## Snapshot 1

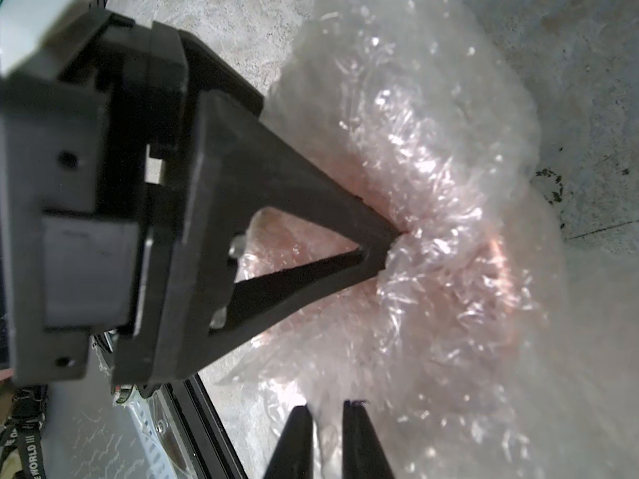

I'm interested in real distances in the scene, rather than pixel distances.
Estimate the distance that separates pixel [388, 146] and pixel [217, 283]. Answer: 5.6 centimetres
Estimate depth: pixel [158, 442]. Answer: 34.8 centimetres
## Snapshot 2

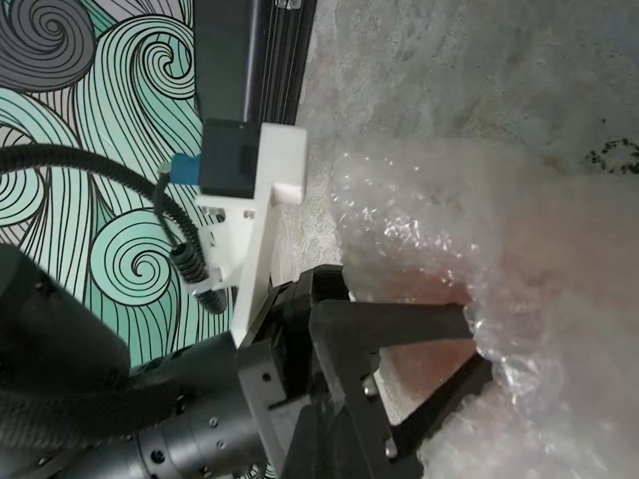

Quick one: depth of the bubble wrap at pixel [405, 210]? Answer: 12.6 centimetres
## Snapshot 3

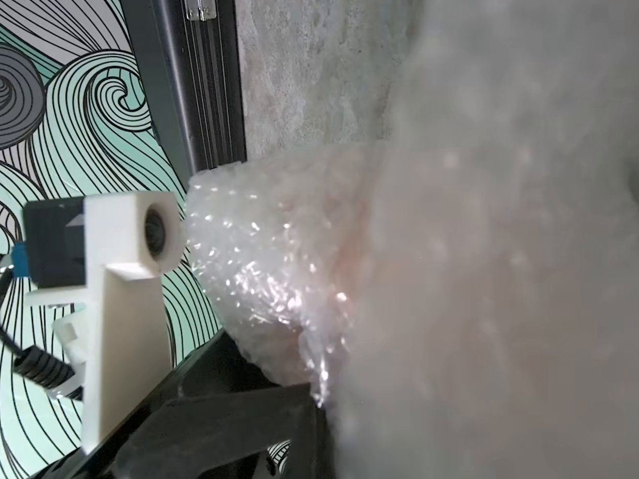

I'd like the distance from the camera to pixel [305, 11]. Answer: 21.0 centimetres
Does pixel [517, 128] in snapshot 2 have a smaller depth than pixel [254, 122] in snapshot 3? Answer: yes
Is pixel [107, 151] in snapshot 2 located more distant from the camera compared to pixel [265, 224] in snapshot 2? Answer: yes
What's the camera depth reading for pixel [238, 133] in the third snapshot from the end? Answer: 7.0 centimetres
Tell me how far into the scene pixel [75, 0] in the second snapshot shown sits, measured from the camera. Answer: 46.6 centimetres
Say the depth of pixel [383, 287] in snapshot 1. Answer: 11.5 centimetres
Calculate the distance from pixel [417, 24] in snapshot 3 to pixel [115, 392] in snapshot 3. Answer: 18.1 centimetres
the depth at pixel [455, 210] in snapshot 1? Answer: 9.3 centimetres
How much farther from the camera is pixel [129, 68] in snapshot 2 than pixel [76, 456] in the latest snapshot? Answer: 39.4 centimetres
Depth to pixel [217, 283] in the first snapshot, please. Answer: 8.2 centimetres
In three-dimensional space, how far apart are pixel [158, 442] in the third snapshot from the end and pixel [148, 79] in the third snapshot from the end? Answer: 36.6 centimetres
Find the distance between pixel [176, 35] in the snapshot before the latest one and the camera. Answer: 53.6 centimetres
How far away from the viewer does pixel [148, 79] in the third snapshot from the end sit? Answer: 8.3 centimetres
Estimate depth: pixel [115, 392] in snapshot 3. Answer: 12.4 centimetres
